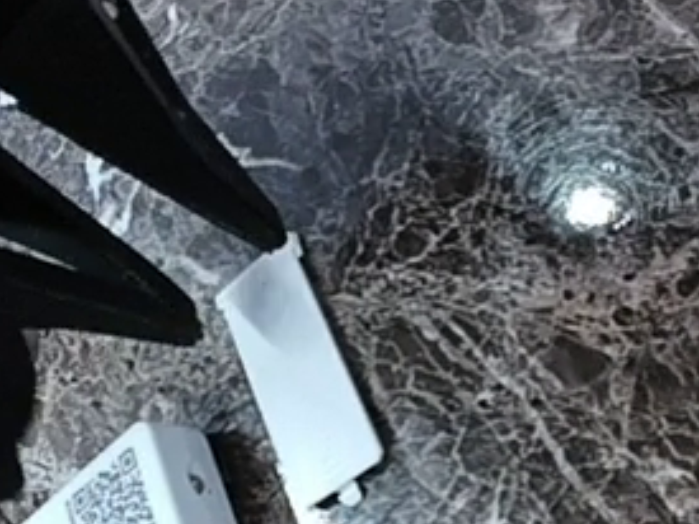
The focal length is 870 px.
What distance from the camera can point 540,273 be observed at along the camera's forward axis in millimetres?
168

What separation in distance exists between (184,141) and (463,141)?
6.5cm

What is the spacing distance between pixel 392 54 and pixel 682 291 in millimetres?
93

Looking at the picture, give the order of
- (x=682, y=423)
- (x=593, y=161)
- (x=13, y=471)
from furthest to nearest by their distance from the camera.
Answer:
(x=593, y=161) → (x=682, y=423) → (x=13, y=471)

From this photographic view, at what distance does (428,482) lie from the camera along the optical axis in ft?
0.554

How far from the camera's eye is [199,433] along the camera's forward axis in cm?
20.3

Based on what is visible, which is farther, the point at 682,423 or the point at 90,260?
the point at 90,260

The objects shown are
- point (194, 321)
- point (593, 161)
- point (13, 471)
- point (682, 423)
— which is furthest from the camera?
point (194, 321)

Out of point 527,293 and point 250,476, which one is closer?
point 527,293

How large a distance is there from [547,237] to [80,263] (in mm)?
100

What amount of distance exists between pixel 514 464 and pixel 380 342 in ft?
0.137

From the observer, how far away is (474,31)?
0.637 feet

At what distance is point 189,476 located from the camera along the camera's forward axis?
0.189 metres

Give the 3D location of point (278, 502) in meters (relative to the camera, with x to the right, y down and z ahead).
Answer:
(-0.016, 0.054, 0.189)

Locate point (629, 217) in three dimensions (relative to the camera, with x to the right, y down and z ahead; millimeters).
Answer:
(53, -9, 160)

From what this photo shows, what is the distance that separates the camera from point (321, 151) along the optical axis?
0.212m

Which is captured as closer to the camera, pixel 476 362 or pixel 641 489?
pixel 641 489

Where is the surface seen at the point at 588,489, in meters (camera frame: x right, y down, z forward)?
(0.043, 0.040, 0.149)

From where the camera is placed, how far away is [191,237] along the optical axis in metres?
0.231

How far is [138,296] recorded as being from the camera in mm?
182

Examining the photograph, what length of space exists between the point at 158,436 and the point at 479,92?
10.5cm

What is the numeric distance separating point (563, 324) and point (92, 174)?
16.8 centimetres

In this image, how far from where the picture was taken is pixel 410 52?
8.03 inches
